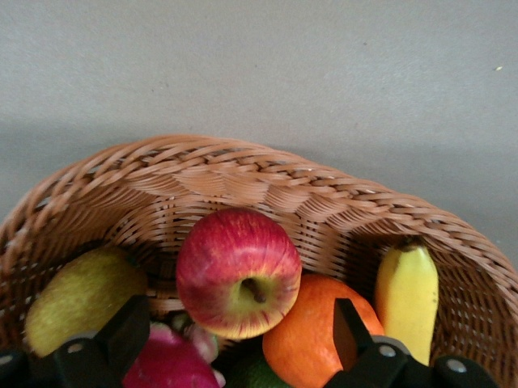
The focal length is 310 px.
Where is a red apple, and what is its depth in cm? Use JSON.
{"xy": [239, 272], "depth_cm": 15.7}
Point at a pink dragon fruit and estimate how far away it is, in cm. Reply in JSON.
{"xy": [166, 363], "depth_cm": 16.8}
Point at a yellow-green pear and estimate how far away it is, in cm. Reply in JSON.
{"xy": [81, 295], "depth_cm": 16.1}
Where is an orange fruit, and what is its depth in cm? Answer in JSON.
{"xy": [312, 339], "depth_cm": 17.5}
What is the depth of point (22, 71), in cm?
19.2
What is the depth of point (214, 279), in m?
0.156
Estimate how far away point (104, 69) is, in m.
0.196
